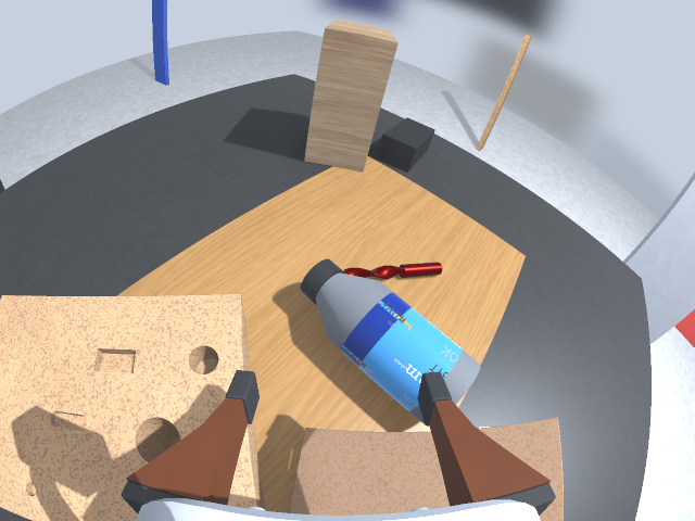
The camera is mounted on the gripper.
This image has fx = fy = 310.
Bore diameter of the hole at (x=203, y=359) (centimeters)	1.6
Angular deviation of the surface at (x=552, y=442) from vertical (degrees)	58
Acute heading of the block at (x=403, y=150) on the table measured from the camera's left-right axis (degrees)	61
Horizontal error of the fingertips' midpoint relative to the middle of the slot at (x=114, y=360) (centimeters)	11.3
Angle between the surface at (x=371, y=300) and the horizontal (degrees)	5
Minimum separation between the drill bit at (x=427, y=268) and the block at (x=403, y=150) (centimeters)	15.8
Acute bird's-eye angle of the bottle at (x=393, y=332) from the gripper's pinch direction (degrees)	43
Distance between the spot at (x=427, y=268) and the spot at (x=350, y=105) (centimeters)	18.5
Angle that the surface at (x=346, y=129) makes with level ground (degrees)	90
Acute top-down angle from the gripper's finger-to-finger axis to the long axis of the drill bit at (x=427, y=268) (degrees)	13
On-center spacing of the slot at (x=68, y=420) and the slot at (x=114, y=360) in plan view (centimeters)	4.3
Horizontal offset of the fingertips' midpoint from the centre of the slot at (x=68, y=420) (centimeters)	13.6
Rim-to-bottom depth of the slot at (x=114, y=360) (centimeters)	0.6
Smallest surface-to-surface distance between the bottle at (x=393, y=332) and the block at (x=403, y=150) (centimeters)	21.5
